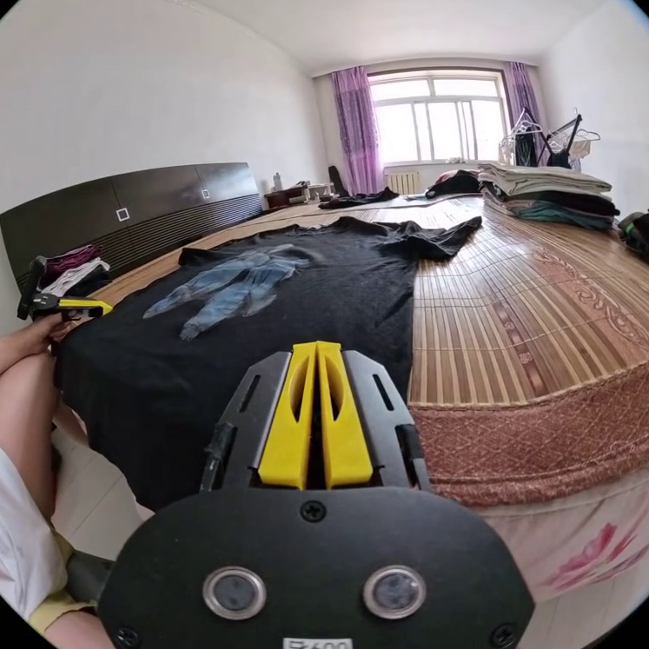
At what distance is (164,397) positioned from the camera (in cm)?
22.6

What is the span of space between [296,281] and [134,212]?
1.746m

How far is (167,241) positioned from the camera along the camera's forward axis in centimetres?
160.9

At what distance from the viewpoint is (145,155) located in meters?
1.352

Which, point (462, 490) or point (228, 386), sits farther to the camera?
point (228, 386)

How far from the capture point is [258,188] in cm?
262.3

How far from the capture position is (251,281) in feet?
1.606

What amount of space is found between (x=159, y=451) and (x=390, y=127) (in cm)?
534.9

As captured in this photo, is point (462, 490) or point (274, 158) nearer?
point (462, 490)

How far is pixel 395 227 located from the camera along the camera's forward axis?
2.550 ft

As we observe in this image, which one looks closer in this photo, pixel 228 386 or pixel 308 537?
pixel 308 537

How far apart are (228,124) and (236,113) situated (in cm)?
25.0

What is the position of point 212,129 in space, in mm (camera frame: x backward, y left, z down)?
(-1892, 1153, -2028)

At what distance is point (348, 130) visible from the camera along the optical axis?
3.655m

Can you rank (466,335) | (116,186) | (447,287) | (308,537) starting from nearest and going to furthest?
(308,537)
(466,335)
(447,287)
(116,186)

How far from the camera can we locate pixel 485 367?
188 millimetres

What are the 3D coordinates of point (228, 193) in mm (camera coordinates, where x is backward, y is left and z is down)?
(-2172, 979, -1336)

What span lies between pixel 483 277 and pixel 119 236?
197.0 centimetres

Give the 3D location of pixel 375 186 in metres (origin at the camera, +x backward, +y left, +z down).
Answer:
(-3.992, -0.952, -2.497)

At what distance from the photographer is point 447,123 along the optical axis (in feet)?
10.815

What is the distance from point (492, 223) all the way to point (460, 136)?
468.2cm

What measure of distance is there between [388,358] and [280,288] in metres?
0.281

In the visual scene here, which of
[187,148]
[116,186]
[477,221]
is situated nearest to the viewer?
[477,221]
